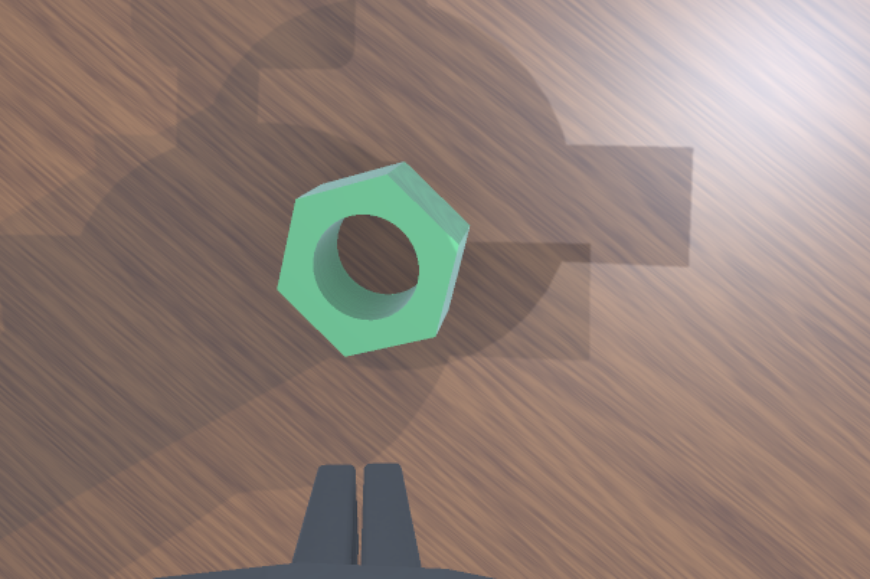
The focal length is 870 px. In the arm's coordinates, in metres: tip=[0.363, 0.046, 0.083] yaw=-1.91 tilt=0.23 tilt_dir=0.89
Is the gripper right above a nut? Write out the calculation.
Nut: pixel (343, 297)
Where the gripper would land: (478, 255)
Error right in the picture ~ -0.031 m
Error up in the picture ~ -0.008 m
Picture right, in the arm's axes = (cos(yaw), sin(yaw)) = (cos(-1.91), sin(-1.91)) = (-0.333, -0.943)
Picture up, in the arm's axes = (-sin(yaw), cos(yaw)) = (0.943, -0.333)
Move = error right * picture right + error up * picture up = -0.031 * (-0.333, -0.943) + (-0.008) * (0.943, -0.333) = (0.003, 0.032) m
Target = tip + move = (0.363, 0.046) + (0.003, 0.032) = (0.366, 0.078) m
Length of the move = sqrt(0.003**2 + 0.032**2) = 0.032 m
Lined up (within 0.02 m)? 0.032 >= 0.02, so no
